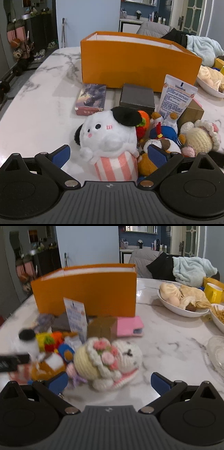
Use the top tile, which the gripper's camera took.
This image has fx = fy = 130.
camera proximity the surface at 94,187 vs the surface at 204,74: surface at 94,187
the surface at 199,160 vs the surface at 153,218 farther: surface at 199,160
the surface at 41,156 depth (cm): 8.4
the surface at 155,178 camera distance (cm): 6.3
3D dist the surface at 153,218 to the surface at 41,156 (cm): 8.6
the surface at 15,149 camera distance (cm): 17.9
